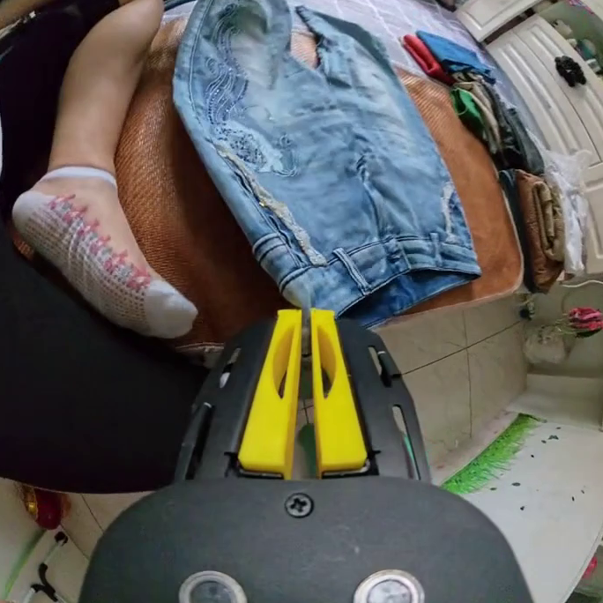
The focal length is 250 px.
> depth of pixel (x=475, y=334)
1061mm
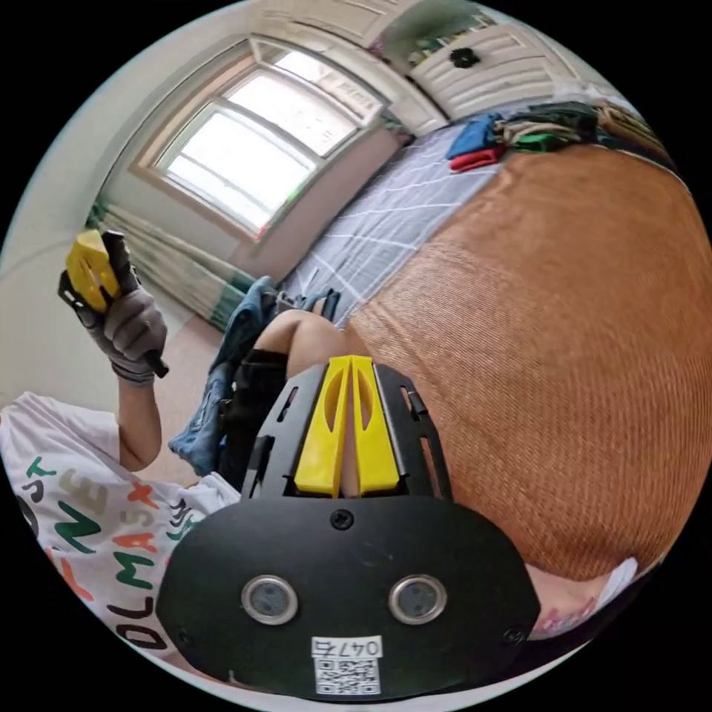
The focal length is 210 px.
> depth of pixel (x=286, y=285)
1486mm
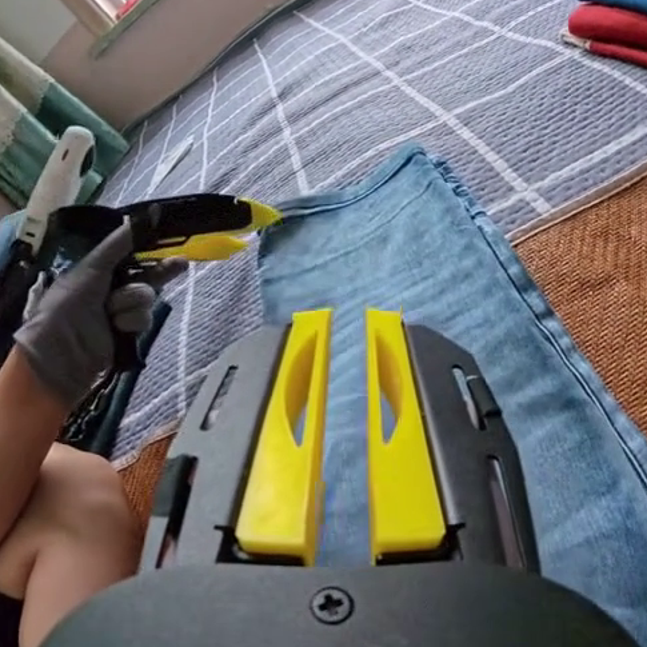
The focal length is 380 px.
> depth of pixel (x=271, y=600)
46mm
